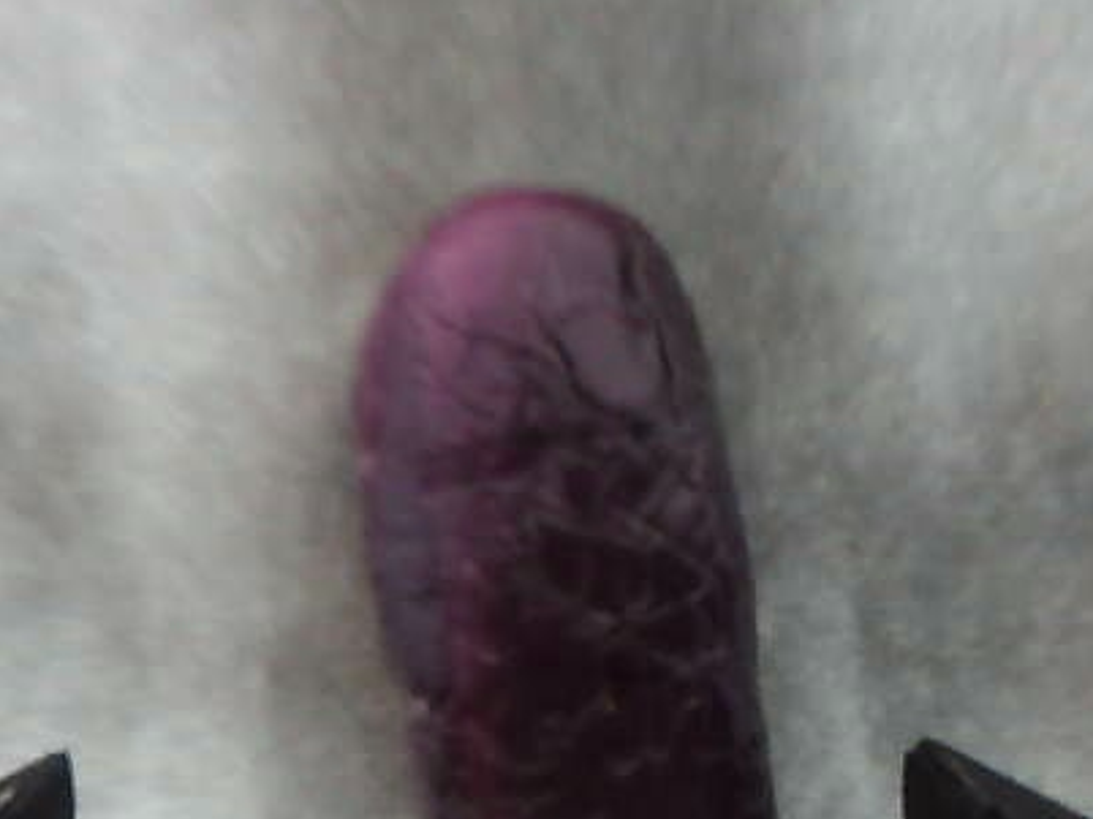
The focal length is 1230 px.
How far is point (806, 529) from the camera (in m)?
0.162
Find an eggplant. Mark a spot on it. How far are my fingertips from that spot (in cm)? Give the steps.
Where the fingertips would meet: pixel (493, 788), depth ≈ 13.3 cm
Eggplant: pixel (583, 703), depth ≈ 12.6 cm
Forward = object depth − fingertip depth = 12.6 − 13.3 = -0.7 cm
Right of the fingertips ≈ 0.9 cm
Down from the fingertips ≈ -1.0 cm
Straight-line distance = √(forward² + right² + down²) = √((-0.7)² + 0.9² + (-1.0)²) = 1.5 cm
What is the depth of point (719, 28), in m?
0.167
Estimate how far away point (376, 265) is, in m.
0.167
